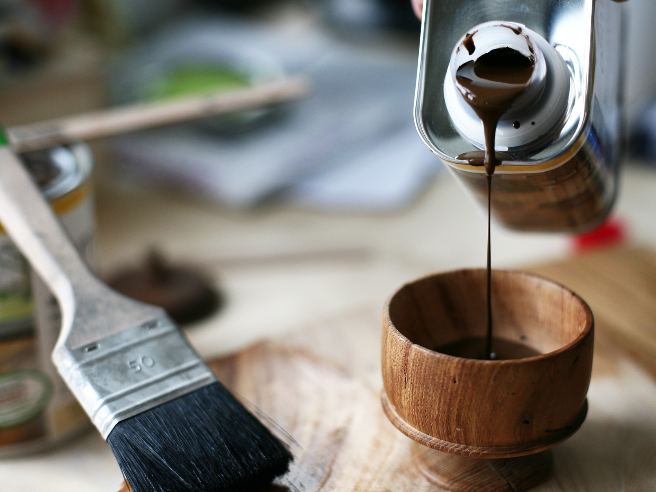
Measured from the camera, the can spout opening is 40 cm away.
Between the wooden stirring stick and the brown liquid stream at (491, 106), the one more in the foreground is the brown liquid stream.
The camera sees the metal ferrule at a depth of 42 cm.
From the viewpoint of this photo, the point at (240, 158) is 78 cm away.
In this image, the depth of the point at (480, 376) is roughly 38 cm.
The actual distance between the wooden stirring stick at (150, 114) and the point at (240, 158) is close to 25 cm.
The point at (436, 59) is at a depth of 43 cm.
